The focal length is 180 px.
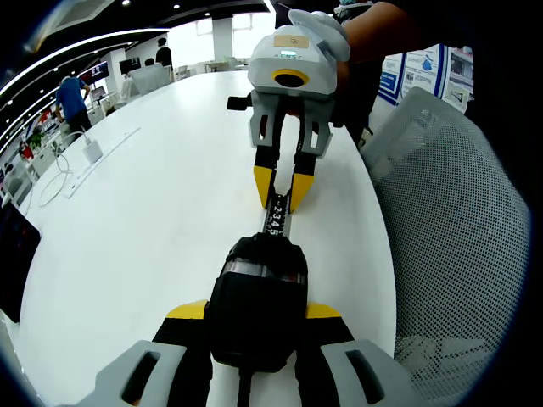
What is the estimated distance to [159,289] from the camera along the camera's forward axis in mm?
145

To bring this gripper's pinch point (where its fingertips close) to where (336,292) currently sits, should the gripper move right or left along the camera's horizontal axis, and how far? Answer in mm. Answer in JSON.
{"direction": "right", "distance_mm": 68}

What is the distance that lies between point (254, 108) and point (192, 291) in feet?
0.61

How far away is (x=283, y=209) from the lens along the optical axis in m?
0.20

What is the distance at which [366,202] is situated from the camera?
22.5 cm

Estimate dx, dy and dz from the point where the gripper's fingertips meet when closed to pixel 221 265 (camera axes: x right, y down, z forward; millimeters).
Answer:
(-41, -9, 50)

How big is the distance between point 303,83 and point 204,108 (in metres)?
0.46

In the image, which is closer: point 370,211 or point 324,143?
point 324,143

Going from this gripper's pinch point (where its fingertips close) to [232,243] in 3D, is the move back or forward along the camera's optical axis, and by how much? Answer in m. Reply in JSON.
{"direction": "forward", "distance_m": 0.066}

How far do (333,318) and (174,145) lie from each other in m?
0.37

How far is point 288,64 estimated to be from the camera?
94 millimetres

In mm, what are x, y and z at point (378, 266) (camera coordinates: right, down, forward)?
(131, 58, 165)

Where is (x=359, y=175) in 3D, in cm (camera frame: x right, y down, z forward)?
(16.1, -6.3, 26.2)

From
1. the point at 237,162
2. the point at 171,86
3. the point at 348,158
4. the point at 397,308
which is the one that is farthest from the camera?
the point at 171,86

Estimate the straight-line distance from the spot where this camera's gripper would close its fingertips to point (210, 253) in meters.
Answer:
0.08

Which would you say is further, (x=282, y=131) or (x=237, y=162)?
(x=282, y=131)

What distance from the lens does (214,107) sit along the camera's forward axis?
0.46 metres

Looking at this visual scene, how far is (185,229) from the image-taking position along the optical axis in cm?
19.0

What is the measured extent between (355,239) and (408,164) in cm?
16.8

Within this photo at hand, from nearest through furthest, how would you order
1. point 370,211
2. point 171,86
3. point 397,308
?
point 397,308 < point 370,211 < point 171,86

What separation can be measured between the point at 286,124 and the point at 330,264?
1.068 feet

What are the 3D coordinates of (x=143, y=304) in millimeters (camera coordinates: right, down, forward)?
(-114, 88, 132)

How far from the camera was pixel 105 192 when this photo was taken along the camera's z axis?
228 mm

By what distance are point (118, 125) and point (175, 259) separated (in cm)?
67.6

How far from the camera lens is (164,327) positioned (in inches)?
2.74

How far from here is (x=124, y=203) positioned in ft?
0.70

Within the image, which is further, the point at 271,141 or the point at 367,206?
the point at 367,206
